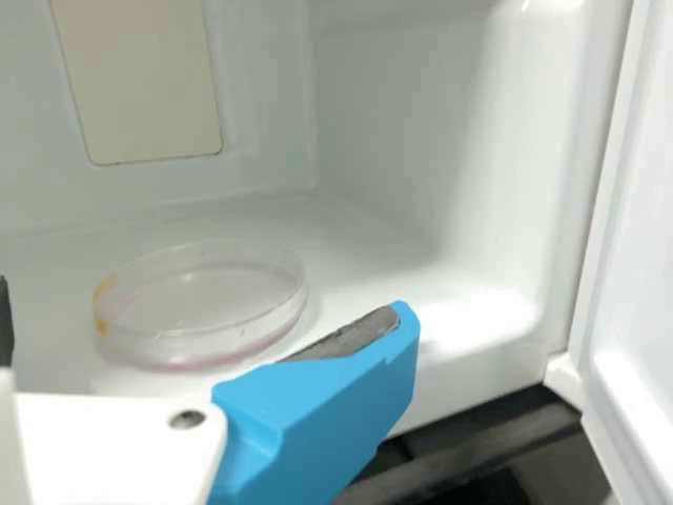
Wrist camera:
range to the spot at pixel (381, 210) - 34 centimeters
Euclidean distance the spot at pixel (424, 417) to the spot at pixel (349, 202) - 22 centimeters
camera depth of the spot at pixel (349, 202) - 39 centimeters
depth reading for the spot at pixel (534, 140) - 20 centimeters
